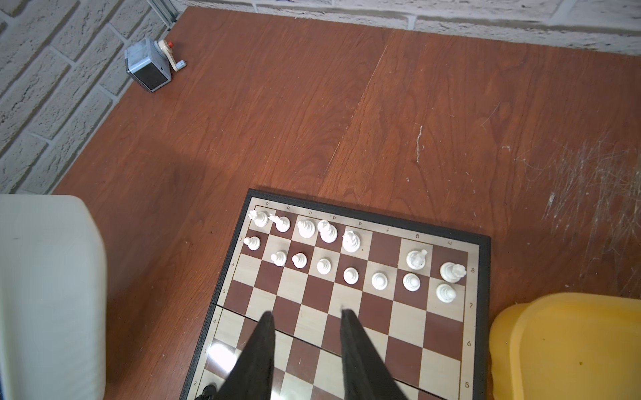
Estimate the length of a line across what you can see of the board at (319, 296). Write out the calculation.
Real size ≈ 30.0 cm
Edge pixels: (213, 294), (488, 301)
Apparent size = √((488 - 213)² + (301 - 294)²) = 275 px
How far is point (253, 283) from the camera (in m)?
0.277
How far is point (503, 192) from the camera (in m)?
0.255
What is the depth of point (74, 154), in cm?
53.7
